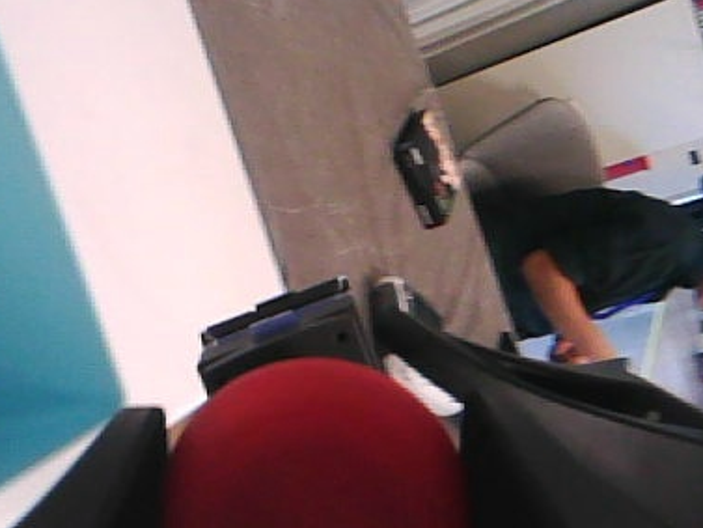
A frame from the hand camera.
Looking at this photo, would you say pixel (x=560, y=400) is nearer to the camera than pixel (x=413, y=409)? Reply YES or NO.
NO
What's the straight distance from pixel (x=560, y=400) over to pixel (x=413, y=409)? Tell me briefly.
Around 71 mm, point to point.
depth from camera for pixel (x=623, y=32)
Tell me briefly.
About 2545 mm from the camera.
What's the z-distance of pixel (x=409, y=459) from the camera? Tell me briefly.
It's about 109 mm away.
